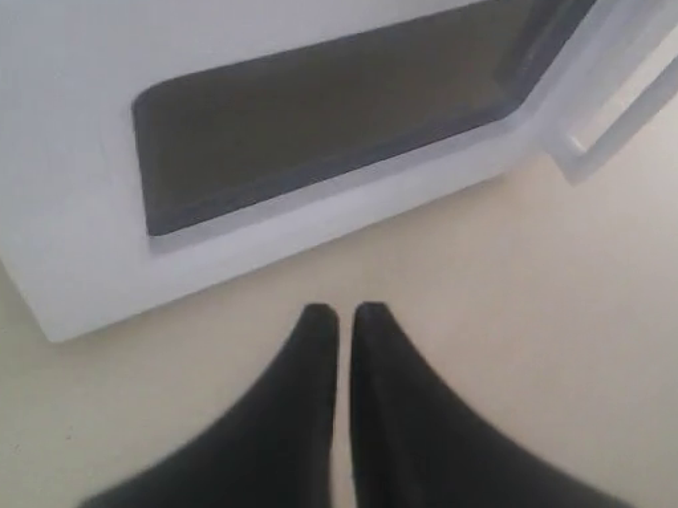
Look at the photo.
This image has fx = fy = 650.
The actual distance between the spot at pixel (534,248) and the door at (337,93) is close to 8.9 in.
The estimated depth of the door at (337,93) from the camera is 10.7 in.
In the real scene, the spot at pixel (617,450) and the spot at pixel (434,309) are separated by 5.2 in, point to point.
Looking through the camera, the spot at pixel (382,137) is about 13.0 in away.
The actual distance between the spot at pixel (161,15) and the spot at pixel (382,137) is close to 6.7 in.
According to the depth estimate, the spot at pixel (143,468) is 13.5 in from the camera.
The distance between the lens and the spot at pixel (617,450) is 15.3 in.
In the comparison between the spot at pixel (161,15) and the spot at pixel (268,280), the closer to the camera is the spot at pixel (161,15).
